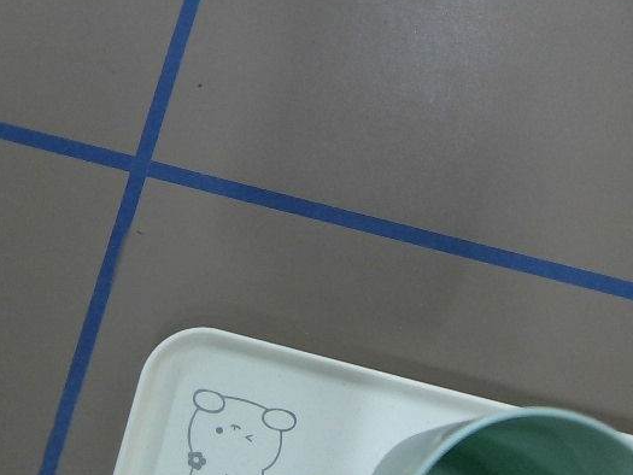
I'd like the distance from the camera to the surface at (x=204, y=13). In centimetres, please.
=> Somewhere near 33.5 centimetres.
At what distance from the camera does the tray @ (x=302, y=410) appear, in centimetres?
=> It's about 31.1 centimetres away.
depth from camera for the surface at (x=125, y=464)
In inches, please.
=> The surface at (x=125, y=464) sits about 12.1 inches away.
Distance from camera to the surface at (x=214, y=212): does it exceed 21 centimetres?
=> Yes
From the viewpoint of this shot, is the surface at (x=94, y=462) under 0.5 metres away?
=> Yes
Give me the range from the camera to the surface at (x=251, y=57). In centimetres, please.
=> Its depth is about 33.3 centimetres.
